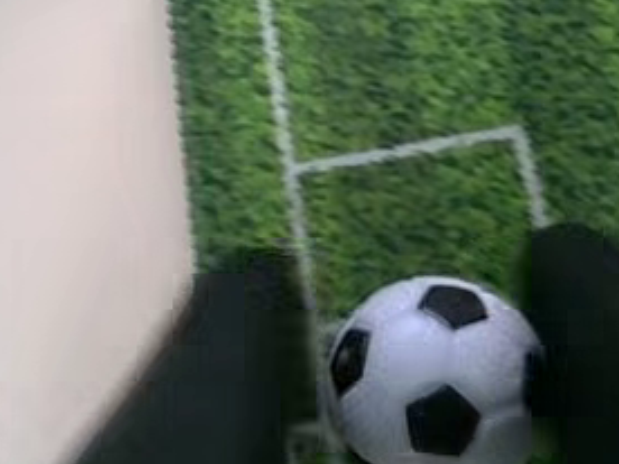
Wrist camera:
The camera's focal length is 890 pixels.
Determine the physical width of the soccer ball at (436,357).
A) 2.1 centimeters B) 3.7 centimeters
A) 2.1 centimeters
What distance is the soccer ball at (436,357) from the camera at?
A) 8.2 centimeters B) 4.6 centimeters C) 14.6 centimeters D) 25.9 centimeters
A) 8.2 centimeters
